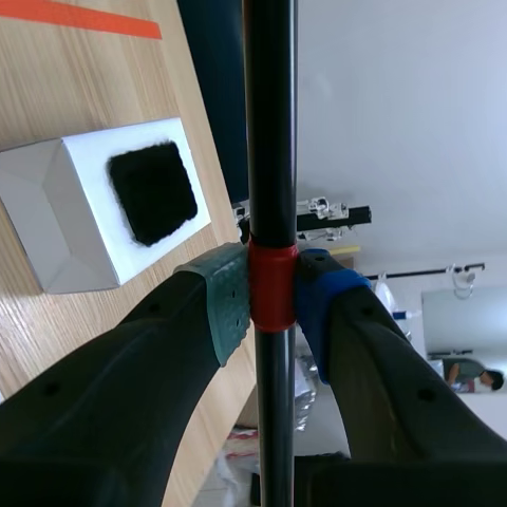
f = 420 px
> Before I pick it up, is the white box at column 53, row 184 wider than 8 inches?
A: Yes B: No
B
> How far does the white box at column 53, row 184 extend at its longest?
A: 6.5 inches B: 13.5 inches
A
